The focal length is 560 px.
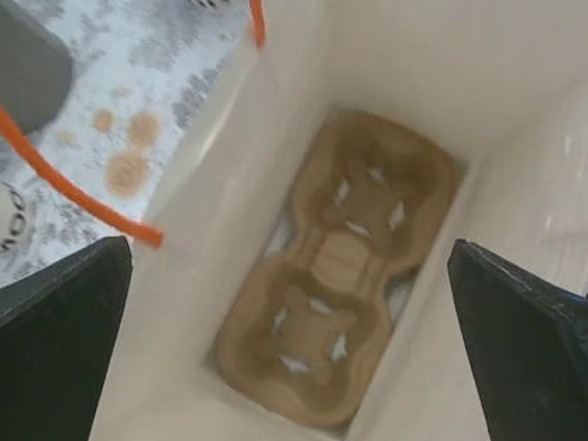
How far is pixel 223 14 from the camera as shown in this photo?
0.477 meters

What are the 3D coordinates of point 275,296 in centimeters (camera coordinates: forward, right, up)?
(43.3, -1.4, -5.8)

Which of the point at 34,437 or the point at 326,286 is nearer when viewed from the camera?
the point at 34,437

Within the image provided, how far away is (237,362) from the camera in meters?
0.427

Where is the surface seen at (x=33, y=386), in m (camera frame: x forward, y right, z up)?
(0.098, -0.046, -0.029)

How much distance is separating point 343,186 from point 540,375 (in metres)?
0.343

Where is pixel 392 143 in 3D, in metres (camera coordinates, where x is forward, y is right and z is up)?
(0.414, 0.074, 0.059)

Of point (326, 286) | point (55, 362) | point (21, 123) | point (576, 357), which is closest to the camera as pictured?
point (576, 357)

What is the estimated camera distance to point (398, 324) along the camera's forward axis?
0.421 metres

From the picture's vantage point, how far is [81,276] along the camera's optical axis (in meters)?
0.118

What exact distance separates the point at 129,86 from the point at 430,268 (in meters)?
0.298

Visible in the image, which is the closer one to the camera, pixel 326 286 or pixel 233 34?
pixel 326 286

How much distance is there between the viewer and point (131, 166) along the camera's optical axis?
1.536 ft

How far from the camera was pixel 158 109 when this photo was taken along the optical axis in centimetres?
47.2

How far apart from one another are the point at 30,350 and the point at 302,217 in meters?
0.338

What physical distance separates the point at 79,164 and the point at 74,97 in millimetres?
62

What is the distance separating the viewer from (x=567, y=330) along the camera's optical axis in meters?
0.088

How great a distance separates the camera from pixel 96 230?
464mm

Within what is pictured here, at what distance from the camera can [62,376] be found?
0.364 feet

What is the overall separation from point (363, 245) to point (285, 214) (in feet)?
0.215

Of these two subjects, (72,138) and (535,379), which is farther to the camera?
(72,138)

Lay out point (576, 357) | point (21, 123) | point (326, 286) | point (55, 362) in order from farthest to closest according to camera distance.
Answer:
1. point (21, 123)
2. point (326, 286)
3. point (55, 362)
4. point (576, 357)

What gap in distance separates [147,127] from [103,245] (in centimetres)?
35.5
